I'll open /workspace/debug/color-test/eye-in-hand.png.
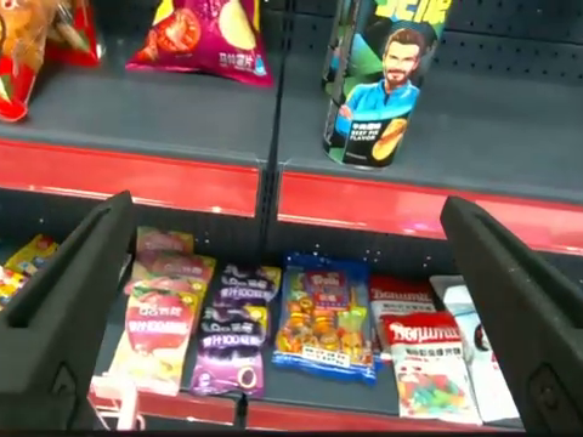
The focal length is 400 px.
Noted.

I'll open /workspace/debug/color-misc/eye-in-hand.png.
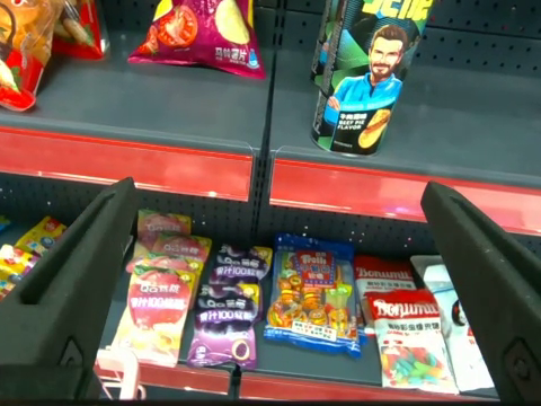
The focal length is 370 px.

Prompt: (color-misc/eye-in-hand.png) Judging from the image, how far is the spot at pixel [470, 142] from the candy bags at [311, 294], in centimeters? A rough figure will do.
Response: 39

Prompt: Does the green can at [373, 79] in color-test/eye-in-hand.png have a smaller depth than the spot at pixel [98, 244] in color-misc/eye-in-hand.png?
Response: No

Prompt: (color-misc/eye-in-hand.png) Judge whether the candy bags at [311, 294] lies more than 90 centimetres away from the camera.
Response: No

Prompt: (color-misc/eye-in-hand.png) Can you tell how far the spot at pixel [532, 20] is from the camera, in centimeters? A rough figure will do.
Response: 52

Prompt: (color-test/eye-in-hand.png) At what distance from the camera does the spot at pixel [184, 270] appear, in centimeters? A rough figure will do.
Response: 72

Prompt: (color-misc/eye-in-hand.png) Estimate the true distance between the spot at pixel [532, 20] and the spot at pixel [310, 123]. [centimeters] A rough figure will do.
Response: 39

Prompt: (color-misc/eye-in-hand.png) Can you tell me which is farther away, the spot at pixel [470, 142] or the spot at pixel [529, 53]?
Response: spot at pixel [529, 53]

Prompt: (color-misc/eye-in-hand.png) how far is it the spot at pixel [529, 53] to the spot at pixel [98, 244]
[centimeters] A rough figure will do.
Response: 65

